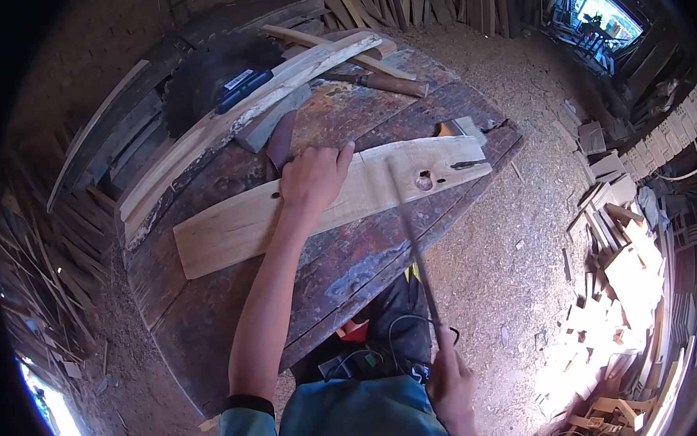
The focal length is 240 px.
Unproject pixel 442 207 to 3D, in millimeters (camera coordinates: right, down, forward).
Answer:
(135, -15, 335)

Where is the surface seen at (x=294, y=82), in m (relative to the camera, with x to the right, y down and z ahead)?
(-0.094, -0.226, 0.355)

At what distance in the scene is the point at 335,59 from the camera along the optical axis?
0.37 m

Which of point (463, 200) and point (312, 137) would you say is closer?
point (463, 200)

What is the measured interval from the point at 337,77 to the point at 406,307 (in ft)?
1.61

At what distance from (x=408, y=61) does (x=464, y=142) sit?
26.5cm

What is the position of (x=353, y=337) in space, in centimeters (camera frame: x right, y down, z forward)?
(0.8, 28.0, 52.3)

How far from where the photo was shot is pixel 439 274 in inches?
39.34

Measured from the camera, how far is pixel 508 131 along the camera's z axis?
0.38 m

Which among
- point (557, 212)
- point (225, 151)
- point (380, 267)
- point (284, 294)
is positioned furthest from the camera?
point (557, 212)

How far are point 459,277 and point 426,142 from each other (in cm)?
84.9

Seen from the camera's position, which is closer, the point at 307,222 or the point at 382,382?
the point at 307,222

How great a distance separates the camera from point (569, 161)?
1.20 metres

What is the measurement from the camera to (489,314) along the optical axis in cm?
92.9

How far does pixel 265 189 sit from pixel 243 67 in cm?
26.6

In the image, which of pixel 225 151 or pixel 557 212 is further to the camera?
pixel 557 212

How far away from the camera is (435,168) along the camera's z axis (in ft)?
1.07

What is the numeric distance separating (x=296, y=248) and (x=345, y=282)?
3.49 inches

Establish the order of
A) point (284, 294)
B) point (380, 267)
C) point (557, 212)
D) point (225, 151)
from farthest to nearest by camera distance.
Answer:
1. point (557, 212)
2. point (225, 151)
3. point (380, 267)
4. point (284, 294)

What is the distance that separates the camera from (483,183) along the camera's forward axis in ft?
1.14

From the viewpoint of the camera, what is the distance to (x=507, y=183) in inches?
44.00

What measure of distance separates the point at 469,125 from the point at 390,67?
0.21 meters

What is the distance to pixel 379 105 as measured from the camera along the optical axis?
402 mm
